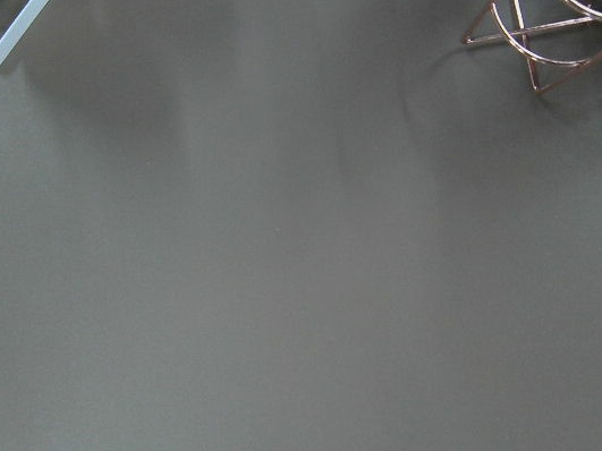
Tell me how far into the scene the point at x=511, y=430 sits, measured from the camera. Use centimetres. 35.7 cm
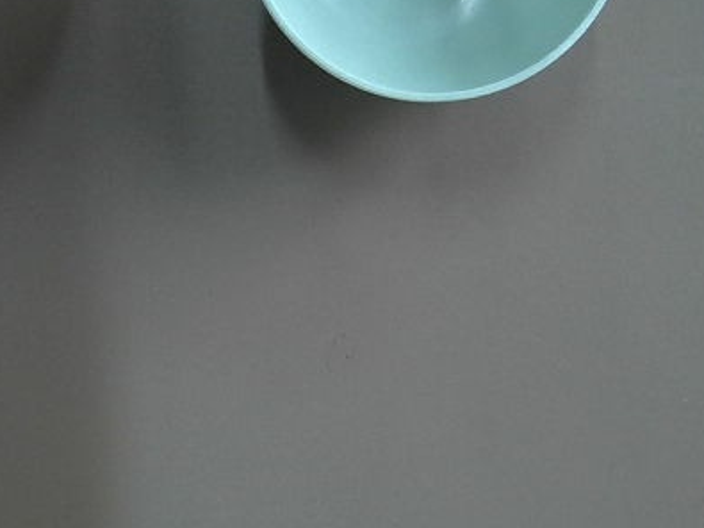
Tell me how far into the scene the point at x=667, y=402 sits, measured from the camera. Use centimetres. 36.7 cm
